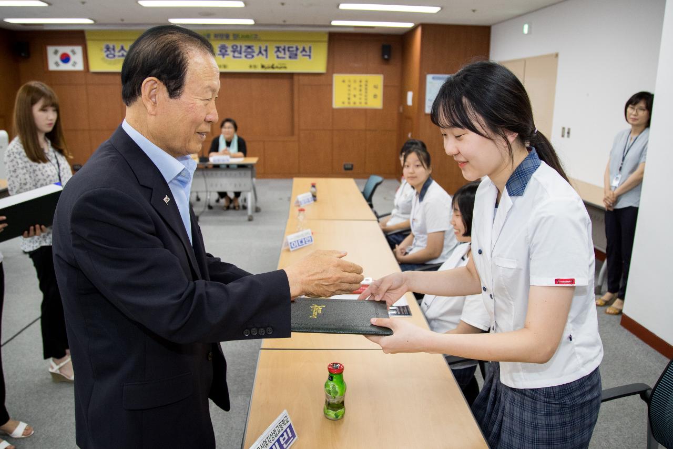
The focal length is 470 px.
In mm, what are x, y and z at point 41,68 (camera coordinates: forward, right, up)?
(9312, -5813, 3075)

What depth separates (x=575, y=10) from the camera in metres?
5.51

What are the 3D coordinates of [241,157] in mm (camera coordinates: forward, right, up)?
(6887, -1382, 980)

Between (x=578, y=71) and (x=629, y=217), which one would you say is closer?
(x=629, y=217)

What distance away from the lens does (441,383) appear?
1567 millimetres

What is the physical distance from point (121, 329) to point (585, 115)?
17.9 ft

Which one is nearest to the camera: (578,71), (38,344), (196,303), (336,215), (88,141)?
(196,303)

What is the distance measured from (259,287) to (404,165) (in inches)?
104

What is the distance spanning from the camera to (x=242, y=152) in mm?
7262

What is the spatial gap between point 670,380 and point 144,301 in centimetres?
163

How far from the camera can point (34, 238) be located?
2639 mm

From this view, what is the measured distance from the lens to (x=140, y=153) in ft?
3.67

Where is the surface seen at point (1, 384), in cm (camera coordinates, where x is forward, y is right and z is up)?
(226, -160, -77)

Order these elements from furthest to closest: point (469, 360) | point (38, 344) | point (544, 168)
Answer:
1. point (38, 344)
2. point (469, 360)
3. point (544, 168)

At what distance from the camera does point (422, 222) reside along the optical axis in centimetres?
338

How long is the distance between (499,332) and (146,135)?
108 cm

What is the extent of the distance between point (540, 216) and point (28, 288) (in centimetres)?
454

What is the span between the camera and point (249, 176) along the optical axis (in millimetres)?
6625

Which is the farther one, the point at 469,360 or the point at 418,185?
the point at 418,185

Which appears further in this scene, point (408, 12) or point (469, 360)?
point (408, 12)

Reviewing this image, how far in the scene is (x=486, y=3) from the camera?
20.0ft

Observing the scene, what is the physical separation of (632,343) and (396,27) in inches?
270

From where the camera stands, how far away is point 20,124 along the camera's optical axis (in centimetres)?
262
